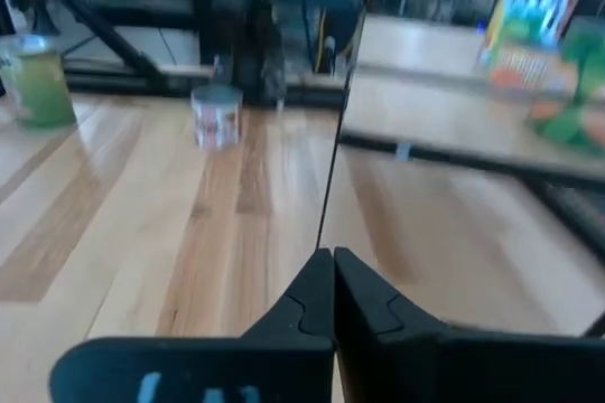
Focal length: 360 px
**Guess the length of the green-labelled can seen at (25,54).
(A) 5.4 cm
(B) 24.1 cm
(C) 11.4 cm**
C

